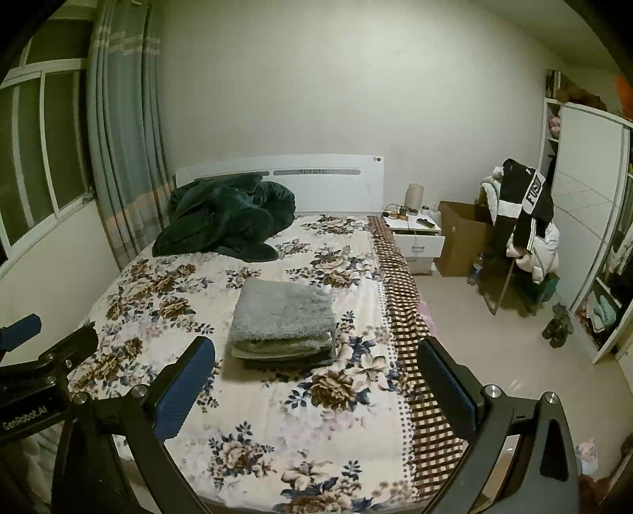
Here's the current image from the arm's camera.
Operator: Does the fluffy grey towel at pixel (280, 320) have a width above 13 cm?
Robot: yes
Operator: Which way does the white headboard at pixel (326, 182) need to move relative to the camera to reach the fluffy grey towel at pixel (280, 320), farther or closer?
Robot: closer
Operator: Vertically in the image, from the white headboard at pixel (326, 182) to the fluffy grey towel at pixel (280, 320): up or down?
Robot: down
